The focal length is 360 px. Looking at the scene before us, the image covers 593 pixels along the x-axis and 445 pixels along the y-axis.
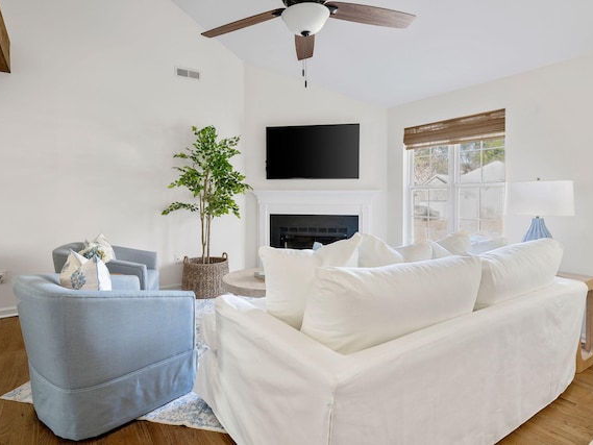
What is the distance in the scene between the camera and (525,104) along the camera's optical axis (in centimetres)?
333

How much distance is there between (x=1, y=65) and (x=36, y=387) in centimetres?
291

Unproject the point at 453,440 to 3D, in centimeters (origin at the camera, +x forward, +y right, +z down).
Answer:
(147, 64, 89)

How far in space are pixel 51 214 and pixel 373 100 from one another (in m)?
3.95

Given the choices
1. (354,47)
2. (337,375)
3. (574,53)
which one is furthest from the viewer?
(354,47)

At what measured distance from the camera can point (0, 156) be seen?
136 inches

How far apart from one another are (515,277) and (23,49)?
4478 mm

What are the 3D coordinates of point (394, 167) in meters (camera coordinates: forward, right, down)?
(4.87, 1.33, -0.75)

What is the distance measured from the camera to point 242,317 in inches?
62.6

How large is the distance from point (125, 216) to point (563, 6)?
4.33 m

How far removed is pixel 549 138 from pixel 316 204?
2714 millimetres

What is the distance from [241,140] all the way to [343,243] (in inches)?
147

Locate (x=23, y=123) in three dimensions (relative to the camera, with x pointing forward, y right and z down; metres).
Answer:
(3.52, -2.60, -0.95)

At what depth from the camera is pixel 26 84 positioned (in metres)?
3.51

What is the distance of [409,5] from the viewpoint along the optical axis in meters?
2.89

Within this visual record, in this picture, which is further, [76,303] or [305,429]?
[76,303]

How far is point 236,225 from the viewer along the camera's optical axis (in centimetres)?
501

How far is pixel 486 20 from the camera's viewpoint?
2.82 m

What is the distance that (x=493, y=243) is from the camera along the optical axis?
7.80ft

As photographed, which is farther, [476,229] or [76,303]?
[476,229]

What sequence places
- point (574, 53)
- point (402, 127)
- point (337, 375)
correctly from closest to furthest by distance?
point (337, 375) < point (574, 53) < point (402, 127)

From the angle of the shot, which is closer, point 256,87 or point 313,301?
point 313,301

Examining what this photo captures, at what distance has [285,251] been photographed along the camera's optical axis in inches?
63.1
